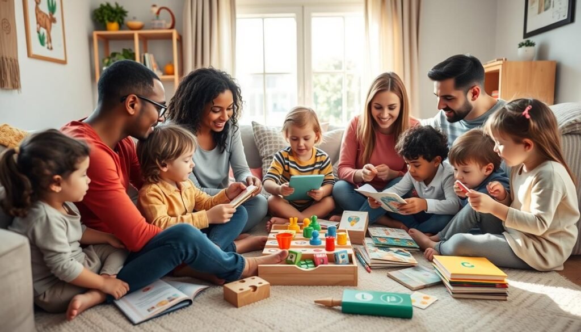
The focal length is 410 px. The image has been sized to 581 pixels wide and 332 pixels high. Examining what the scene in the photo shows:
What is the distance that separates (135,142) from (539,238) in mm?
1794

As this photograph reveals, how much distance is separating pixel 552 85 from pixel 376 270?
248cm

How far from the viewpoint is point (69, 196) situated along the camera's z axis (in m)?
1.20

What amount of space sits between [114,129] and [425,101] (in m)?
3.42

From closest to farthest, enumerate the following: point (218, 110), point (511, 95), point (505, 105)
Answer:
point (505, 105), point (218, 110), point (511, 95)

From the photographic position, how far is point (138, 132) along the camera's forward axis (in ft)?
4.92

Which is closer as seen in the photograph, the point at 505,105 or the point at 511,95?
the point at 505,105

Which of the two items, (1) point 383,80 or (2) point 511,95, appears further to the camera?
(2) point 511,95

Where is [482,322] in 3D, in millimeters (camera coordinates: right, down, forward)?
(572, 467, 1231)

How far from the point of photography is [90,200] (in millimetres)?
1315

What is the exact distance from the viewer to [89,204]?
52.2 inches

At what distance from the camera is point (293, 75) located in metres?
4.30

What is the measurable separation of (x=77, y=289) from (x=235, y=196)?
2.35 ft

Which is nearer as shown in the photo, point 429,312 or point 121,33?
point 429,312

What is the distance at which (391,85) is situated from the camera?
2.20m

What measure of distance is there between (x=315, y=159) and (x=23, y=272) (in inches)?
59.6

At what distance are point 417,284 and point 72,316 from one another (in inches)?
44.3

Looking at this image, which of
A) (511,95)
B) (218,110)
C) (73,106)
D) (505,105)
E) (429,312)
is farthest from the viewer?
(73,106)

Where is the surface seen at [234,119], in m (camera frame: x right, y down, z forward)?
(-0.29, -0.24, 2.17)

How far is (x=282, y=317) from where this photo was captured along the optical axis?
127 centimetres

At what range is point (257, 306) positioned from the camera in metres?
1.35

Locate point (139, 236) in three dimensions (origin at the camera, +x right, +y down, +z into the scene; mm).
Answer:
(-489, 230, 1341)

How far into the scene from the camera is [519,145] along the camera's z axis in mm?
1544
